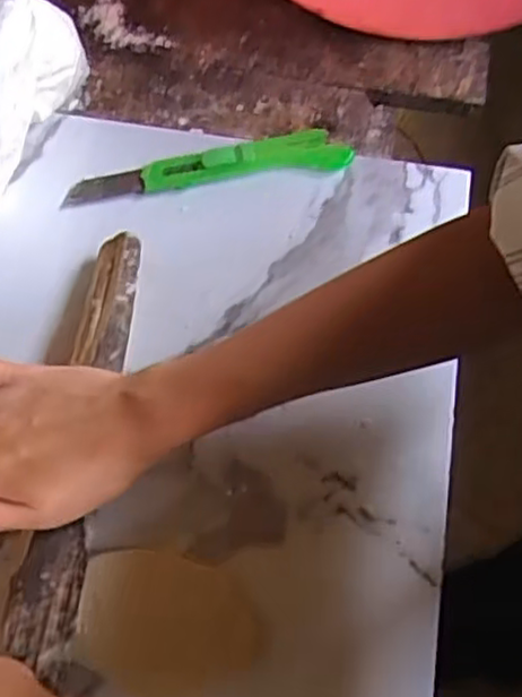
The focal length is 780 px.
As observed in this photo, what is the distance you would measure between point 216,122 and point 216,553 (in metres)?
0.30

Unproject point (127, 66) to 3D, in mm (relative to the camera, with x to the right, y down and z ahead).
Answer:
(-103, -217, 587)

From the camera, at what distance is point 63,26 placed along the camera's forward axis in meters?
0.53

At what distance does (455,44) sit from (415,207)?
157 mm

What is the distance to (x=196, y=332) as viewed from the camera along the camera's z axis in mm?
485

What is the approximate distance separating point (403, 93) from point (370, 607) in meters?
0.37

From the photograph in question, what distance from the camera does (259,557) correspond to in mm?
429

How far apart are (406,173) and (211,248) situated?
145mm

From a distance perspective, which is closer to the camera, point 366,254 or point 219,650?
point 219,650

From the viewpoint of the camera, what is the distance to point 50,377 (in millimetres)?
414

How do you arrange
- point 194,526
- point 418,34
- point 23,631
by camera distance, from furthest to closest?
point 418,34
point 194,526
point 23,631

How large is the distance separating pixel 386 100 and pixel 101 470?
1.178ft

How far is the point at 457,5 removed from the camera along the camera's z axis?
0.50 metres

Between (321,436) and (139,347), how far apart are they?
0.12 m

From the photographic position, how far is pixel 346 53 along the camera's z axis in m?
0.59

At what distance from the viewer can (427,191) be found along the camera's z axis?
1.721ft

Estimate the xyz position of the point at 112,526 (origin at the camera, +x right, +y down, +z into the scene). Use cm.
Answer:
(-8.1, 9.7, 43.5)

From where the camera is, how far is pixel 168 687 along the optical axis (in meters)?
0.41

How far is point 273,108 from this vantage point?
562mm

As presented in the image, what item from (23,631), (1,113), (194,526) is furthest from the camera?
(1,113)

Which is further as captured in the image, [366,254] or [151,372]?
[366,254]

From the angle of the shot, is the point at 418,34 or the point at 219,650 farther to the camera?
the point at 418,34

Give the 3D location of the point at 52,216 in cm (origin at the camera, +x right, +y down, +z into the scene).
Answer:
(-14.2, -9.0, 52.7)
